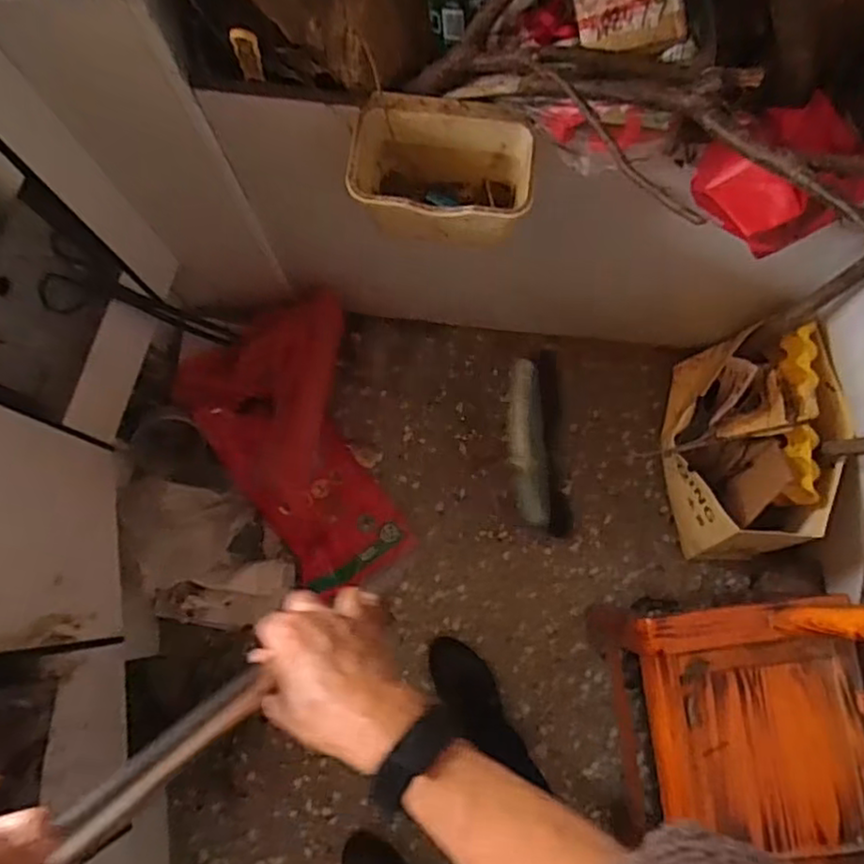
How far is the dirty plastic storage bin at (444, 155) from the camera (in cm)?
78.9
